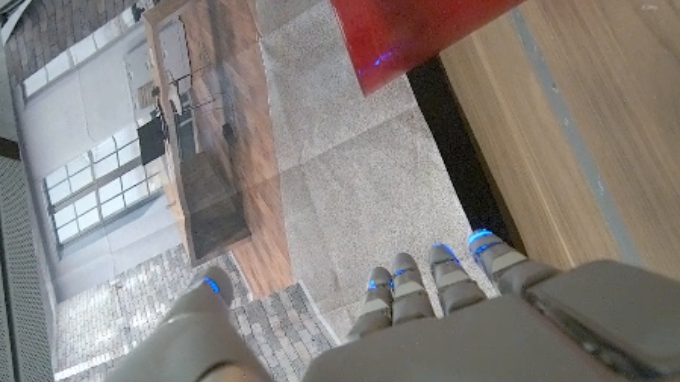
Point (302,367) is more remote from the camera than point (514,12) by 17.8 centimeters.
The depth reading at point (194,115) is 61.8 centimeters.
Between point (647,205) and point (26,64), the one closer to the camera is point (647,205).
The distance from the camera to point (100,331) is 57.1 centimeters.
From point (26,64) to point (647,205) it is 110.2 centimeters.
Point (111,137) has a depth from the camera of 66.0 centimeters.
